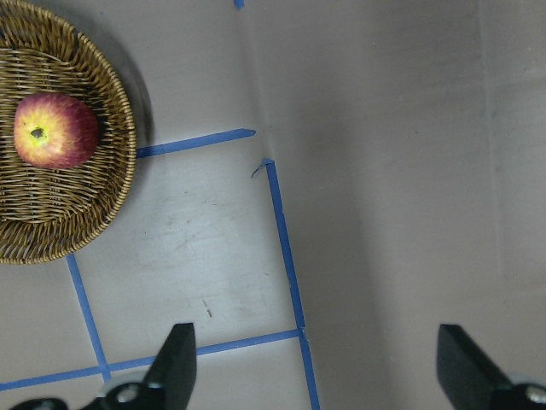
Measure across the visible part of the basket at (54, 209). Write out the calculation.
Physical size: about 21.5 cm
Opposite edges: (67, 22), (67, 254)
Size in pixels = 254 - 22 = 232 px
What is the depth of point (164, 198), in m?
0.426
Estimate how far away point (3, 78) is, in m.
0.393
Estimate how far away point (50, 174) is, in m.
0.411
